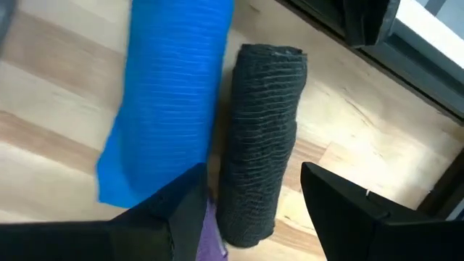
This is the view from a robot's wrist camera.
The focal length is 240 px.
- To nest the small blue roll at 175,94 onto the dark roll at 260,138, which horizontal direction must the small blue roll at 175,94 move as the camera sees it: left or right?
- right
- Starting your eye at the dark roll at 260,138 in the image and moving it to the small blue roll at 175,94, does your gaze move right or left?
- left
